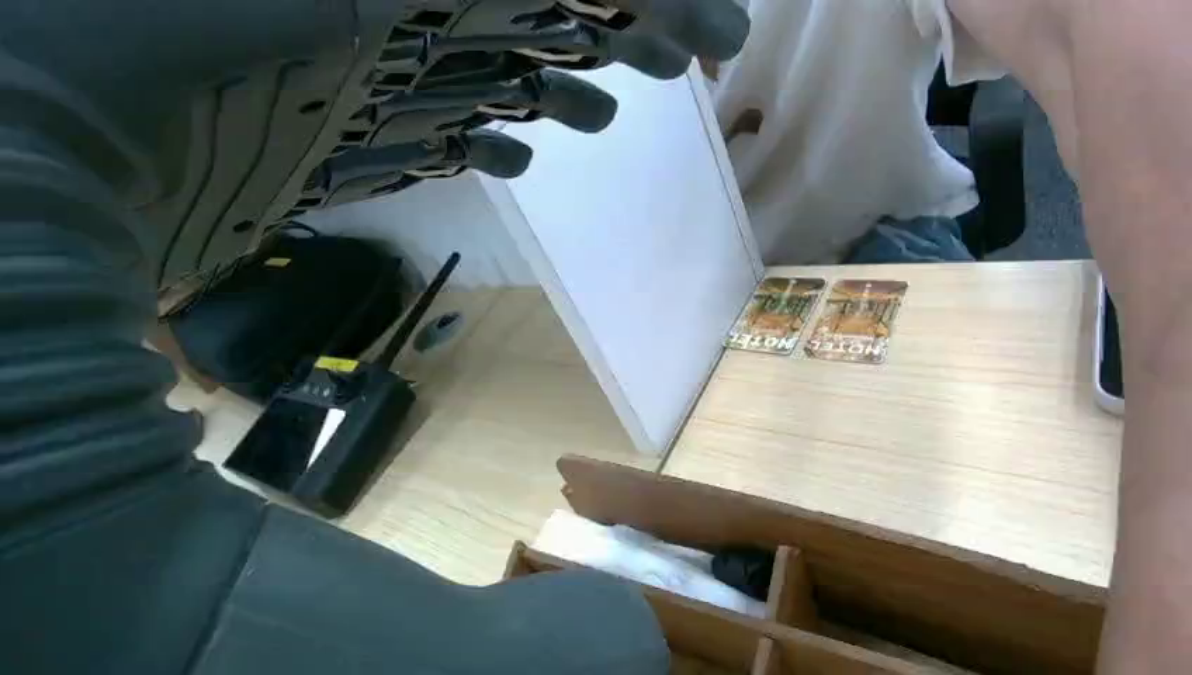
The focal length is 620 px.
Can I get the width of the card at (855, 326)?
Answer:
4.9 cm, roughly.
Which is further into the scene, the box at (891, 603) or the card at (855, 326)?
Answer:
The card is farther.
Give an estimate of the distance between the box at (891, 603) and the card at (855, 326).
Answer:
Roughly 26.8 cm.
